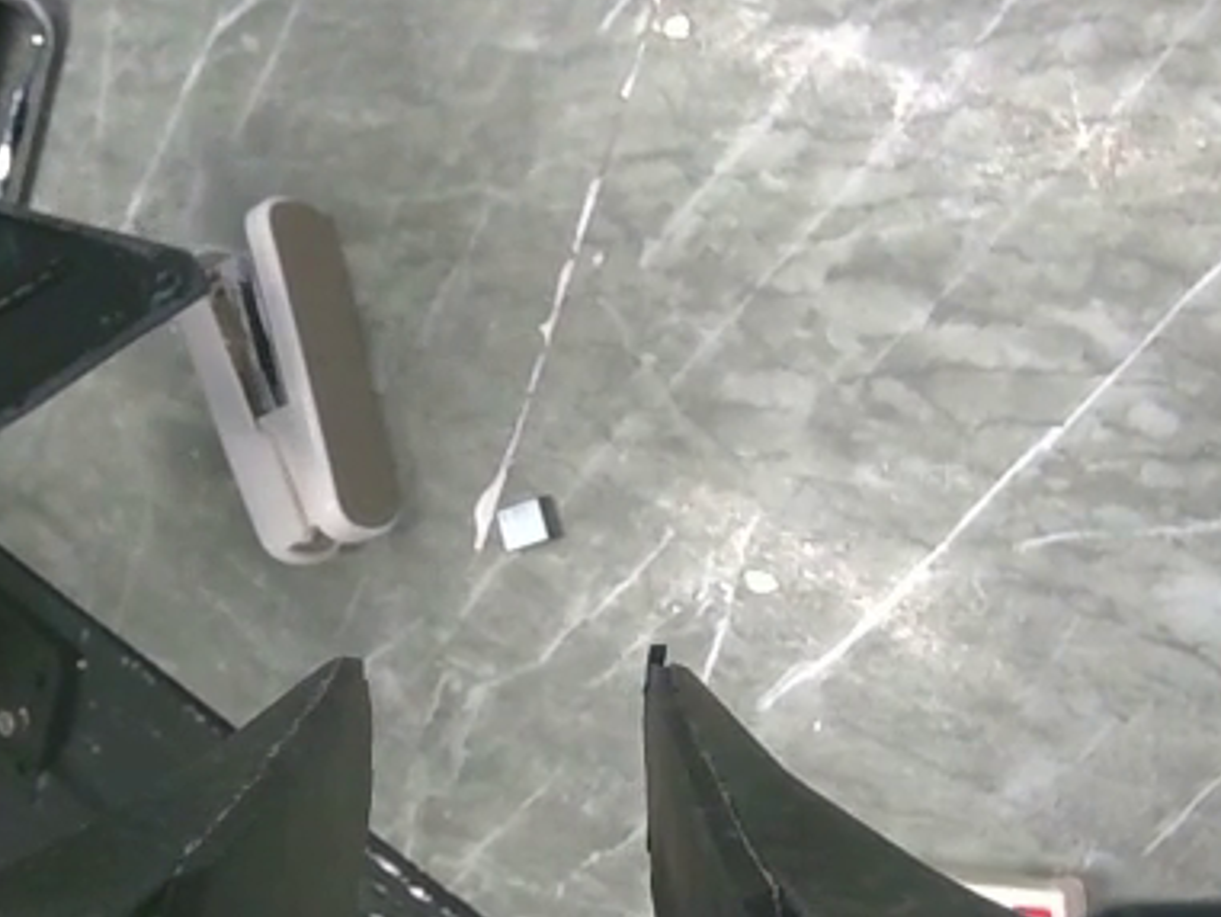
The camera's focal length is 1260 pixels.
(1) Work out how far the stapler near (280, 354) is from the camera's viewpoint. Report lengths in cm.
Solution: ~37 cm.
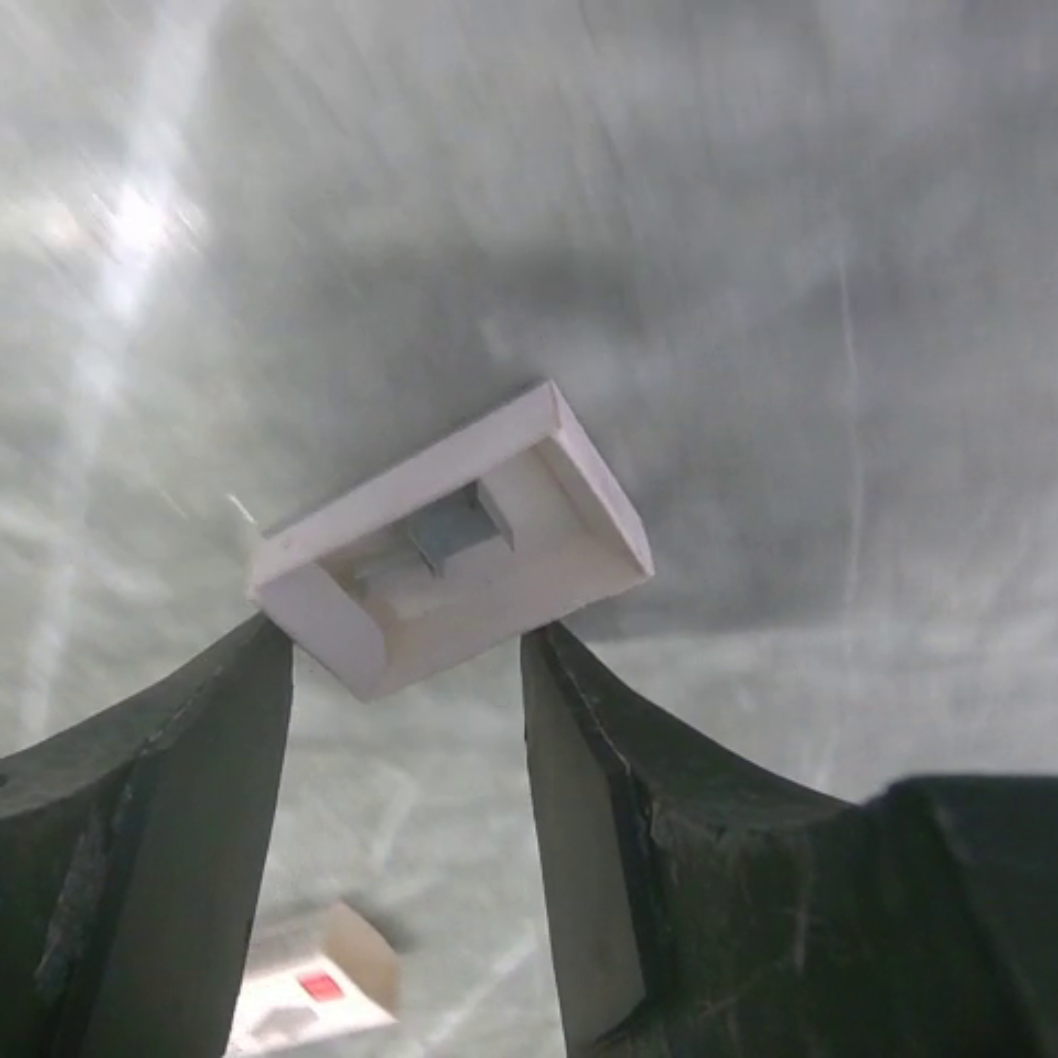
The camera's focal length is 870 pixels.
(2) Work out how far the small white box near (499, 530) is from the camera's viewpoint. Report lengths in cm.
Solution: ~13 cm.
